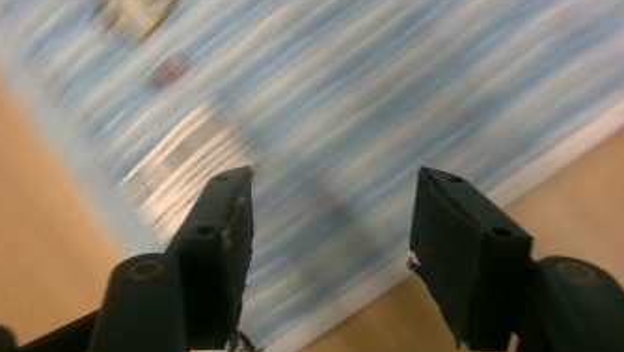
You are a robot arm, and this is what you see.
The camera's distance to the cloth at x=384, y=99 comes out to 14cm.
The real-world distance between the cloth at x=384, y=99 and the spot at pixel x=488, y=36 is approximately 4cm.
The spot at pixel x=557, y=265 lies at roughly 7cm from the camera.
The spot at pixel x=88, y=114 appears at a camera distance of 14cm.
